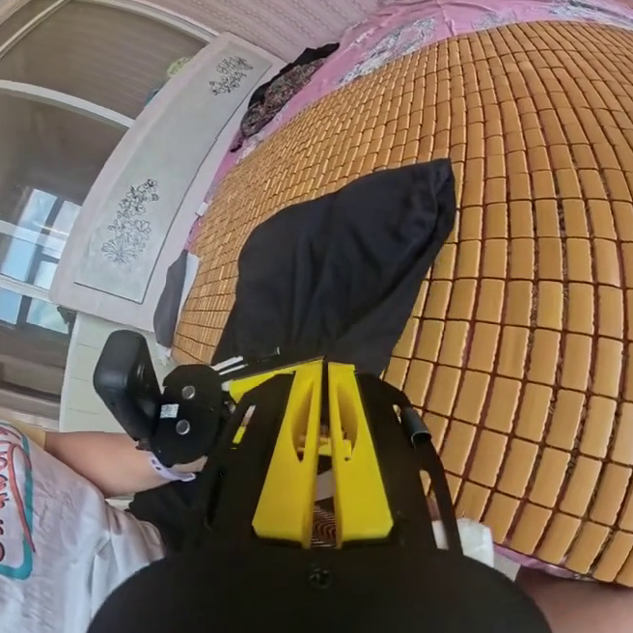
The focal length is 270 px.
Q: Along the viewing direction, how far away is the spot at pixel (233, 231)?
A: about 74.9cm
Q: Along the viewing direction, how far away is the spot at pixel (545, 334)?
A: about 16.1cm
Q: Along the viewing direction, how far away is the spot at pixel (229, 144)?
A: about 131.5cm
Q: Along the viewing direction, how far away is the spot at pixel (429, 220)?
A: about 26.5cm
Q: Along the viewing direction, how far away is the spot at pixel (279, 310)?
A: about 40.5cm
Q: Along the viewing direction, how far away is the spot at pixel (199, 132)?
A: about 121.6cm
